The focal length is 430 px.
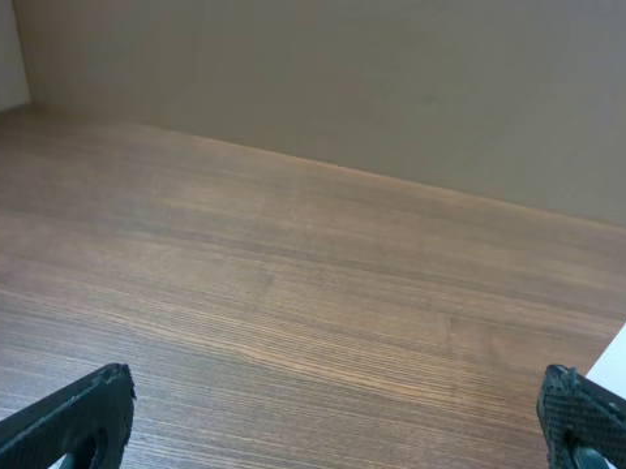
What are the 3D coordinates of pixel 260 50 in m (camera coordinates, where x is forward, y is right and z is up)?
(0.571, -0.070, 0.247)

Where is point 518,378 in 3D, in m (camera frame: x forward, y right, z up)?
(0.328, 0.165, -0.116)

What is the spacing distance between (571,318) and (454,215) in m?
0.20

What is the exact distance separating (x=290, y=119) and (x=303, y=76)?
0.211 ft

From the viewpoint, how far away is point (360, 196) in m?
0.56

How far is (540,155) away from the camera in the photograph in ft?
1.86

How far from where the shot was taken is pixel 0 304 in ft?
1.08

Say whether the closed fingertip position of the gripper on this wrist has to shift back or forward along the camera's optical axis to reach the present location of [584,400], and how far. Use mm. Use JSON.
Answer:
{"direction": "back", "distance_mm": 20}

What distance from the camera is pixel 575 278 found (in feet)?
1.51

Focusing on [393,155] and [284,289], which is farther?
[393,155]

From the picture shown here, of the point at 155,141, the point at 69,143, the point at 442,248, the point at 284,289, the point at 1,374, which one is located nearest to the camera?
the point at 1,374

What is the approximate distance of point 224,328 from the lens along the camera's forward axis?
0.34 m

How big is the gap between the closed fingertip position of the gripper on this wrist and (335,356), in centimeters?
24.0

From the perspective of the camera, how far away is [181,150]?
60.6cm

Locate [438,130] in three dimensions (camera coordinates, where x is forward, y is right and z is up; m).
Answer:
(0.578, 0.175, 0.144)

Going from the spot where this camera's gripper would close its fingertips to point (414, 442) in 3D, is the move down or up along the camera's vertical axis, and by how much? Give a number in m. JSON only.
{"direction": "down", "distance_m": 0.103}

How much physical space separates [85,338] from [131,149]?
0.34 m

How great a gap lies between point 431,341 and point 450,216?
0.24 metres

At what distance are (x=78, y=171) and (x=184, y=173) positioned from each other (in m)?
0.12

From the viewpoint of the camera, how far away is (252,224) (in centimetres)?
47.0

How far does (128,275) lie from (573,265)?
0.48 m

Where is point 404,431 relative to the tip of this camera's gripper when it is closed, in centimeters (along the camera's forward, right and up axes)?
(18.3, 5.7, -9.8)

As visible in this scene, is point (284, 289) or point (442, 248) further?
point (442, 248)

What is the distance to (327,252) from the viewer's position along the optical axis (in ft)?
1.46

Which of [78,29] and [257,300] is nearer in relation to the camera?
[257,300]

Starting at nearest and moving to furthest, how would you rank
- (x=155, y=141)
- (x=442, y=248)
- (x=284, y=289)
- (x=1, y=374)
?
(x=1, y=374), (x=284, y=289), (x=442, y=248), (x=155, y=141)

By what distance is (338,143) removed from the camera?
0.62 meters
